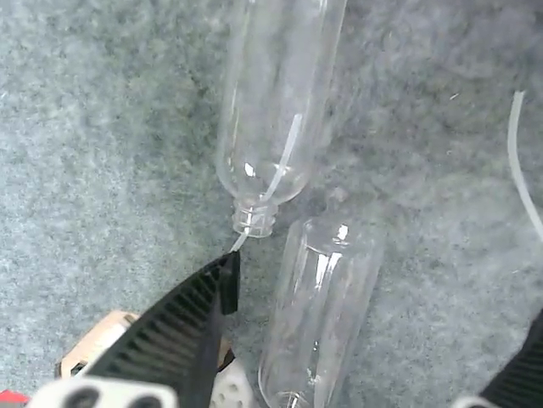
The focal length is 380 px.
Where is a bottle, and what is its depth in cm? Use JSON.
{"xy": [283, 44], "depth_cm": 17.4}
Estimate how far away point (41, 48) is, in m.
0.20
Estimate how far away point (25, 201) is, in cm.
22.5
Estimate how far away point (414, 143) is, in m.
0.17
